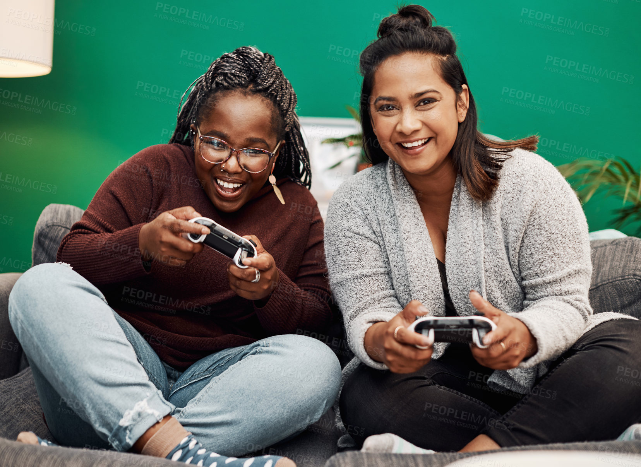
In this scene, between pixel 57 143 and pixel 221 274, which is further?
pixel 57 143

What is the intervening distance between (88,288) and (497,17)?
2079 mm

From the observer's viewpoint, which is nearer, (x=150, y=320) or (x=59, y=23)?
(x=150, y=320)

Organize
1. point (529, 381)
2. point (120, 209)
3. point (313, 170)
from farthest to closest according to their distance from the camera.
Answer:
point (313, 170)
point (120, 209)
point (529, 381)

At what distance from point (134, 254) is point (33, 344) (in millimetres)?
256

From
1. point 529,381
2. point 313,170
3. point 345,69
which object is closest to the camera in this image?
point 529,381

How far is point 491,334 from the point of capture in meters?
0.82

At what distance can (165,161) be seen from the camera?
1236mm

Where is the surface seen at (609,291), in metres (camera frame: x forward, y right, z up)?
(1.18, 0.67, -0.14)

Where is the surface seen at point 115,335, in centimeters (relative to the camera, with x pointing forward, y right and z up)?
(87, -35, -18)

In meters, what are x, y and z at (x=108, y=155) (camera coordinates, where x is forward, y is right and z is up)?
(2.40, -1.01, 0.37)

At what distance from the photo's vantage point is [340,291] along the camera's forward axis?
111 centimetres

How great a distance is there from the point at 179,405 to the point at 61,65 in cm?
199

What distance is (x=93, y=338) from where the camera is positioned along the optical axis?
843 millimetres

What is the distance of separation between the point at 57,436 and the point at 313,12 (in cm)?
203

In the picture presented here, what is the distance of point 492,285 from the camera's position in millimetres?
1060

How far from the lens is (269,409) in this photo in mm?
906

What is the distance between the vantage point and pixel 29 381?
1.17m

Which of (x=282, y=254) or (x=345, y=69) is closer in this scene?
(x=282, y=254)

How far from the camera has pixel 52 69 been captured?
92.3 inches

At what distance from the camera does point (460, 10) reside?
7.41ft

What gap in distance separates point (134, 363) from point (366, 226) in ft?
1.86

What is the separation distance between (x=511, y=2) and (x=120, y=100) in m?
1.84
